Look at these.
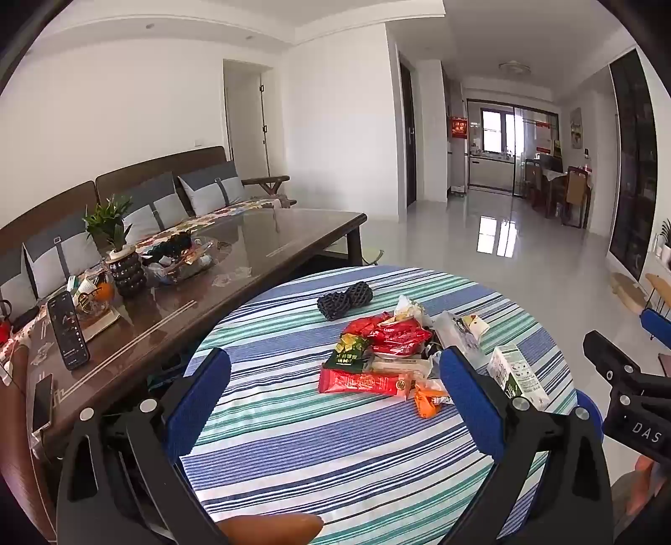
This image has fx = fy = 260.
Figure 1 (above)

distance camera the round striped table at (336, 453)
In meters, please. 0.248 metres
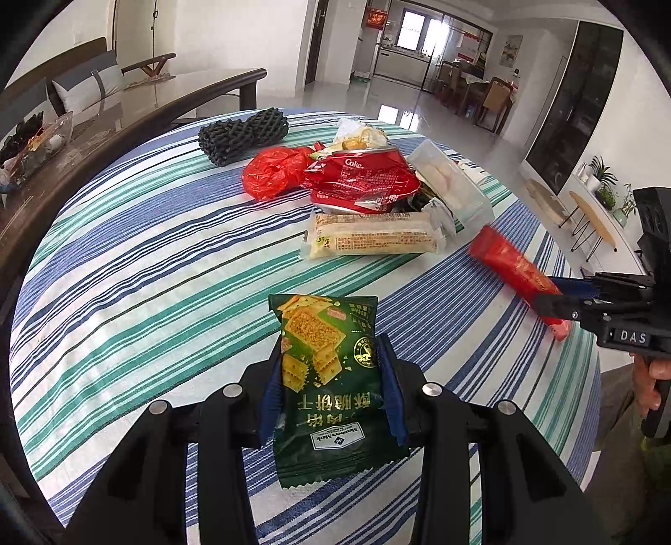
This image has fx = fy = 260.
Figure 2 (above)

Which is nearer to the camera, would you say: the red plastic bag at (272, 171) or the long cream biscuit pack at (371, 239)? the long cream biscuit pack
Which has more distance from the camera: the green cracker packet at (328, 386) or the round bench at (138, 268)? the round bench
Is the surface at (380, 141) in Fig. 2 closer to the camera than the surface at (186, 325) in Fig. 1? yes
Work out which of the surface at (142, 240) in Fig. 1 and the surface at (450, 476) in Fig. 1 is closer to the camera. the surface at (450, 476) in Fig. 1
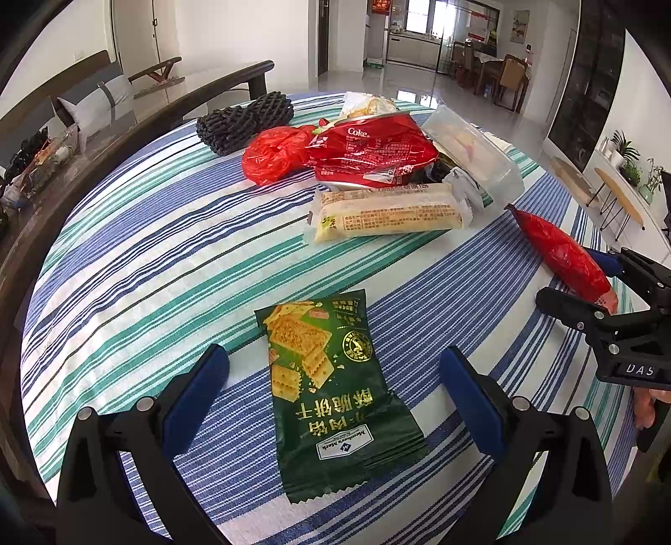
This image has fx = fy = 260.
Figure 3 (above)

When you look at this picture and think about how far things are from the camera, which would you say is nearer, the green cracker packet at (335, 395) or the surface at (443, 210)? the green cracker packet at (335, 395)
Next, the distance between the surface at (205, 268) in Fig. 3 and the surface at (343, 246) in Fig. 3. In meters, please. 0.084 metres
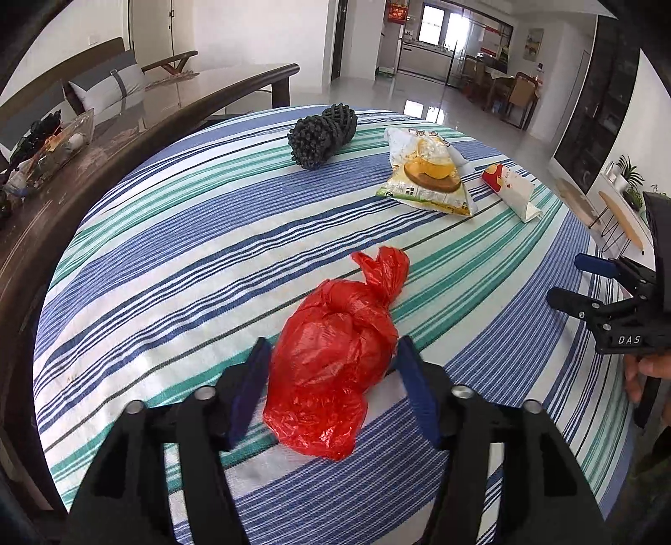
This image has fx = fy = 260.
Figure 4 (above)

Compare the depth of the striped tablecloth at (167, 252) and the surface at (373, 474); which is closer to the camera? the surface at (373, 474)
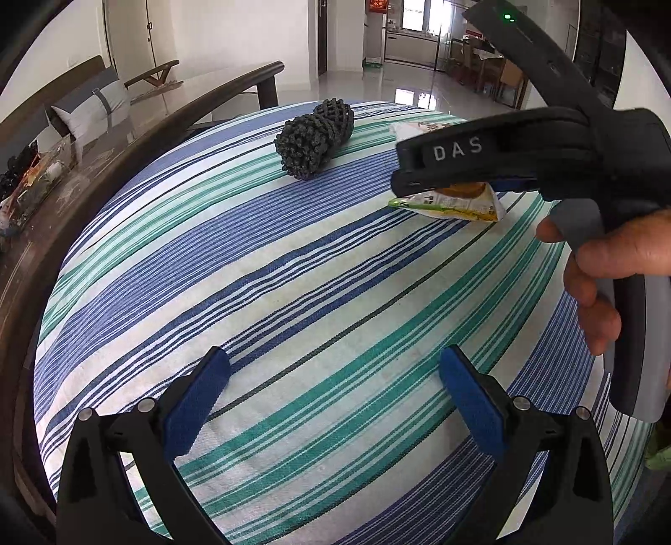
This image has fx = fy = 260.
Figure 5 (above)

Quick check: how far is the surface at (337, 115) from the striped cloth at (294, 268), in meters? 0.155 metres
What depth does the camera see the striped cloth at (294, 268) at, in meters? 0.140 metres
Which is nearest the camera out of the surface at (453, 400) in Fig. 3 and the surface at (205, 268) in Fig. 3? the surface at (453, 400) in Fig. 3
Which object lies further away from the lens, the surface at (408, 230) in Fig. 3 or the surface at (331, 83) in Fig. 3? the surface at (331, 83) in Fig. 3
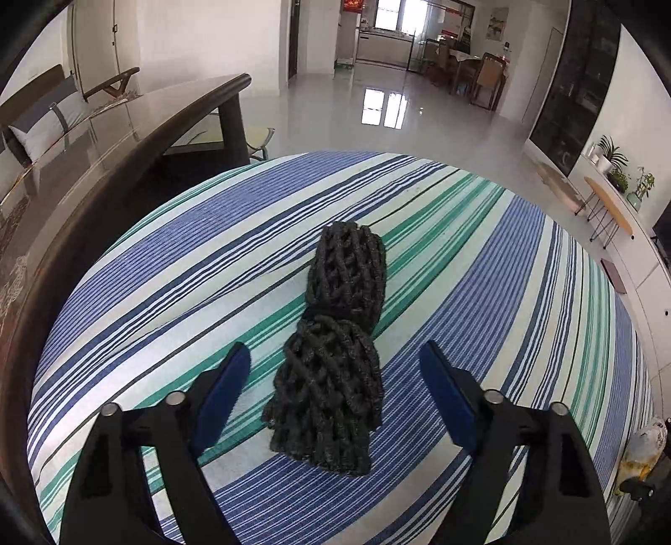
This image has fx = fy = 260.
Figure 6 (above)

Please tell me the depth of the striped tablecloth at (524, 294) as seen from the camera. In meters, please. 0.168 metres
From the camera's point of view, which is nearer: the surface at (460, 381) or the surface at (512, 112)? the surface at (460, 381)
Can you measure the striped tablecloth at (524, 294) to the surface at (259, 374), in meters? 0.201 metres
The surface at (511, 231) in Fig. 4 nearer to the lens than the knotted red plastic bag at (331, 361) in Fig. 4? no
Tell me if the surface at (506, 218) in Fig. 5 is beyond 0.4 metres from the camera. no
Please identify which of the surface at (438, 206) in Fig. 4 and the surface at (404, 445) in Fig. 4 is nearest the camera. the surface at (404, 445) in Fig. 4
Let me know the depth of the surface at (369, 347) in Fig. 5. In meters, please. 0.115 metres
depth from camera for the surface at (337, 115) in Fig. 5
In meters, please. 0.197 metres
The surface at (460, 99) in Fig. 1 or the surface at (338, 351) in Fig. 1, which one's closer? the surface at (338, 351) in Fig. 1
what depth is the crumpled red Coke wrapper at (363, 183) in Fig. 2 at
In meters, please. 0.176 metres
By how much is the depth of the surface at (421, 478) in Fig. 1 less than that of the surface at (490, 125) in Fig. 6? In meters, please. 1.908 metres
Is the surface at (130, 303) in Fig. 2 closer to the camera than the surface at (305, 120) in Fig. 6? yes
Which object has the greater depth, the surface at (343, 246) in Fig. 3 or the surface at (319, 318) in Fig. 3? the surface at (343, 246) in Fig. 3
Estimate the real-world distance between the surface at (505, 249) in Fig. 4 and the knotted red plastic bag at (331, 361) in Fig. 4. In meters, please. 0.183 metres
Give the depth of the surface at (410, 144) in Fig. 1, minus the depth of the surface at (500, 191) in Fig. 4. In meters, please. 2.893 metres
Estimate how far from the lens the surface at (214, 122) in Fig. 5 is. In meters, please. 0.714 metres
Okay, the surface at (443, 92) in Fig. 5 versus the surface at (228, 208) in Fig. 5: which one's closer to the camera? the surface at (228, 208) in Fig. 5
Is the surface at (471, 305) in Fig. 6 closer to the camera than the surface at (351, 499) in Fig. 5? no
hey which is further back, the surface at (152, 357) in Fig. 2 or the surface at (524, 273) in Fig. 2 the surface at (524, 273) in Fig. 2
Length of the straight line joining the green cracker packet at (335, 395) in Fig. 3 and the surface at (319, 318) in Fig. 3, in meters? 0.031 metres
